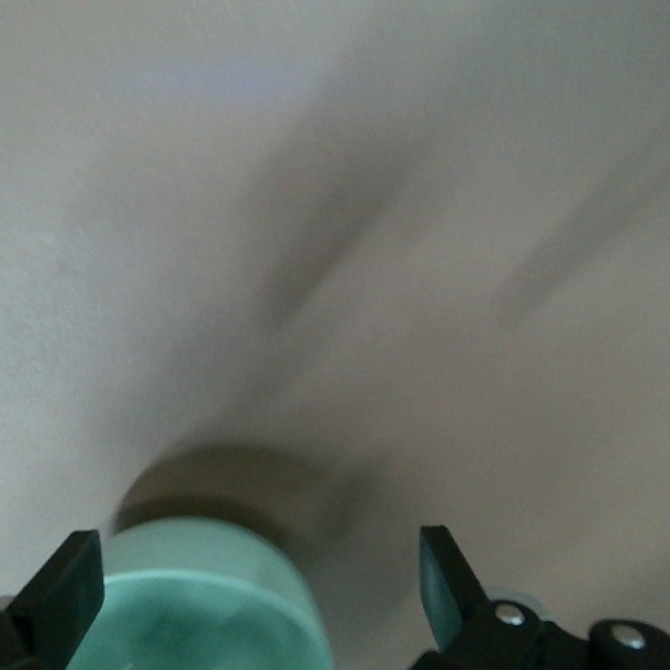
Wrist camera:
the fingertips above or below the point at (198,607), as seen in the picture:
Above.
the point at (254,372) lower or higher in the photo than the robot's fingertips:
Higher.
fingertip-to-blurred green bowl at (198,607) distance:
4.4 inches.
